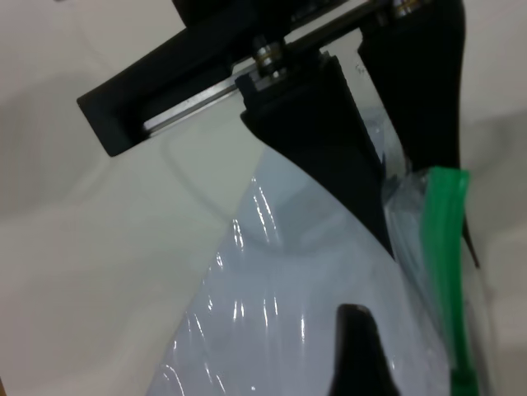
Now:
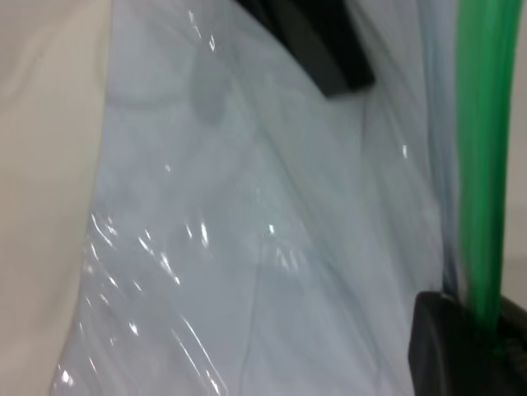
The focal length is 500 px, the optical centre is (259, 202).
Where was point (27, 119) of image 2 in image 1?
[114, 193]
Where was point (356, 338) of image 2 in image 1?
out of view
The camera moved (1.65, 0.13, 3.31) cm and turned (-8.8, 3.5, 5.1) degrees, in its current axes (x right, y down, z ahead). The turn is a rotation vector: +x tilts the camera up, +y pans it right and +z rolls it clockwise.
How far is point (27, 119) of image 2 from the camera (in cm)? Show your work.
Same point in image 1: (114, 193)
Lens distortion: small
Without the rotation = (114, 193) rotated by (8.8, -3.5, -5.1) degrees = (74, 129)
Disparity in x = 74 − 27 = 47 px
Pixels from centre = 74 − 259 = -185 px
Depth = (focal length × move right − pixels from centre × move ahead) / disparity = (500 × 1.65 − (-185) × 3.31) / 47 = (825 − (-612.35)) / 47 = 1437.35 / 47 = 30.6 cm
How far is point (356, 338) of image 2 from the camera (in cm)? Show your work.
Same point in image 1: out of view, so can't triangulate
Depth ≈ 23.3 cm
